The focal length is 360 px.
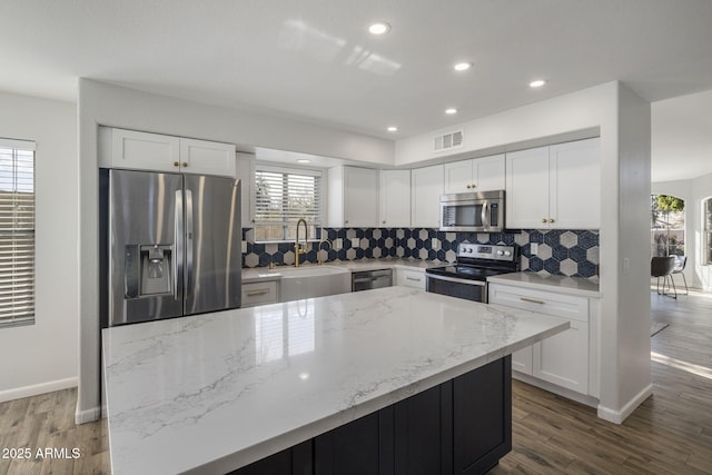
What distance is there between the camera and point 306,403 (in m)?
0.96

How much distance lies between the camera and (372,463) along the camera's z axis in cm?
128

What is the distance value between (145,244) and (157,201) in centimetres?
33

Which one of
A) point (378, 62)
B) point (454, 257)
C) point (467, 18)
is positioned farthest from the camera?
point (454, 257)

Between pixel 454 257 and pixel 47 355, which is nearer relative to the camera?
pixel 47 355

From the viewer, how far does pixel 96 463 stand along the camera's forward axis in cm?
219

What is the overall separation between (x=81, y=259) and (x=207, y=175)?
107cm

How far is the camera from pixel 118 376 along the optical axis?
44.8 inches

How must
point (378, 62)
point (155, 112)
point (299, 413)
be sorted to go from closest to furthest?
point (299, 413) < point (378, 62) < point (155, 112)

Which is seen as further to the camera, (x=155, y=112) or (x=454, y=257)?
(x=454, y=257)

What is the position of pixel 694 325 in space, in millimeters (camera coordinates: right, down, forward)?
(4744, 1231, 5074)

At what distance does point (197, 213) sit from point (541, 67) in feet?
8.77

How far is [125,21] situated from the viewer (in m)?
1.83

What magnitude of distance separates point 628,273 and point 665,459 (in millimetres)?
1194

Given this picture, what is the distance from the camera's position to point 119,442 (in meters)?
0.79

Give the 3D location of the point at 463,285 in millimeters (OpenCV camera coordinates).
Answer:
(1047, 466, 3533)

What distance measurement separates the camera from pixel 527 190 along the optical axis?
3.39 meters

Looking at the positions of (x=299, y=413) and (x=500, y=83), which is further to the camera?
(x=500, y=83)

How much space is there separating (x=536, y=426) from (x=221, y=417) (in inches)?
97.1

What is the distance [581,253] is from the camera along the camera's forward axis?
11.0 feet

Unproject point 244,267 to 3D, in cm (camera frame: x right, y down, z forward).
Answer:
(-121, 33, 393)

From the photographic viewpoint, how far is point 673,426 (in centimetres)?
253

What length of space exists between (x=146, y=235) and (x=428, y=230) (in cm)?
332
